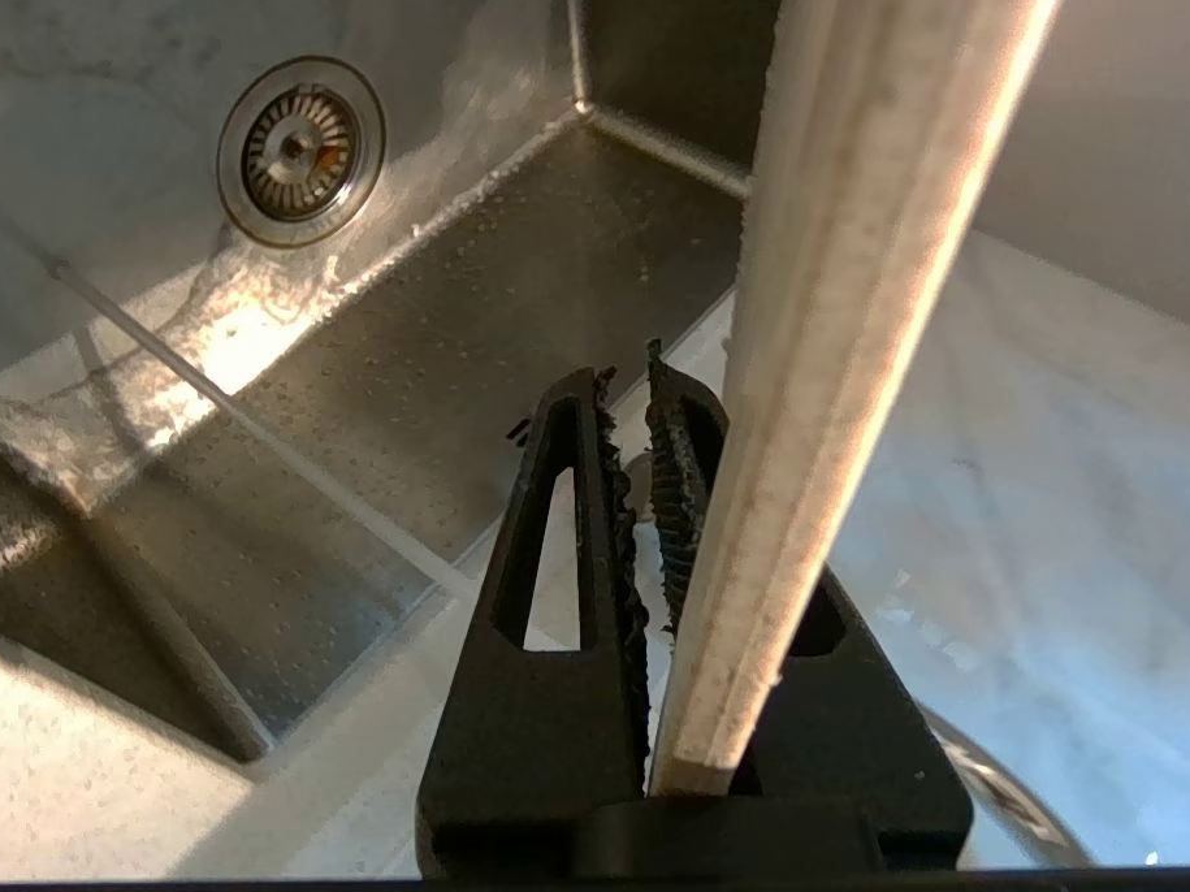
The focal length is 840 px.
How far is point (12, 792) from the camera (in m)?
0.28
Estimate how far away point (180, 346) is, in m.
0.50
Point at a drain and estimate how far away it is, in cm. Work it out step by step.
Position in the image: (298, 159)
Opposite edges: (300, 59), (300, 245)
Size in pixels = 245 − 59 = 186 px
Physical size ≈ 11.0 cm
Depth = focal length × physical size / size in pixels = 840 × 11.0 / 186 = 49.7 cm
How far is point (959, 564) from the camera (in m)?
0.55
